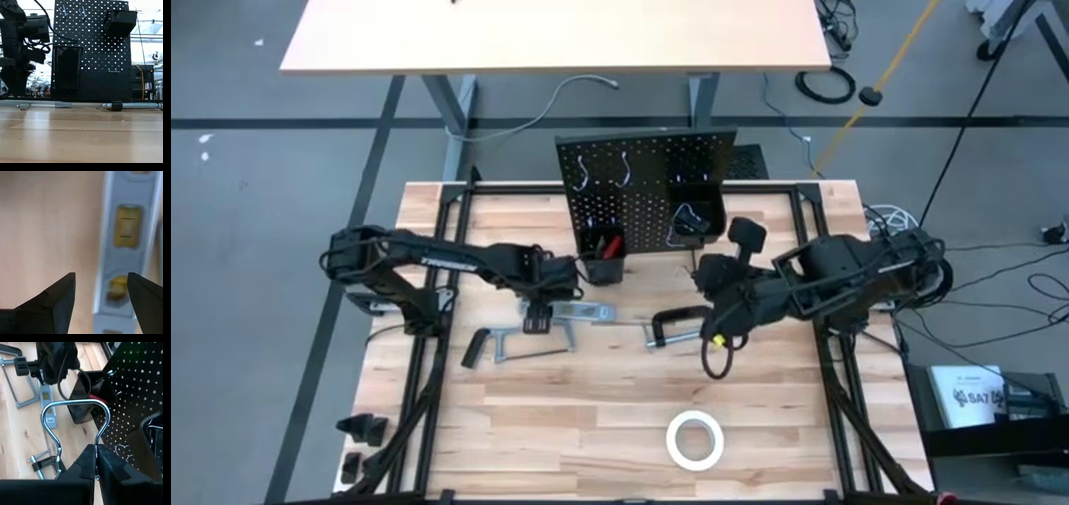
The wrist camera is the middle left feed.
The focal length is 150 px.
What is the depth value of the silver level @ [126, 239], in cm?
11.4 centimetres.
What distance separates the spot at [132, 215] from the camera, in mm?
108 millimetres.
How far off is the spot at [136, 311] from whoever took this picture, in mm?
97 millimetres.
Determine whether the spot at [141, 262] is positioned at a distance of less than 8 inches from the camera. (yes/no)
Yes.
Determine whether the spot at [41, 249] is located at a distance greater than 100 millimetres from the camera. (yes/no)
Yes.
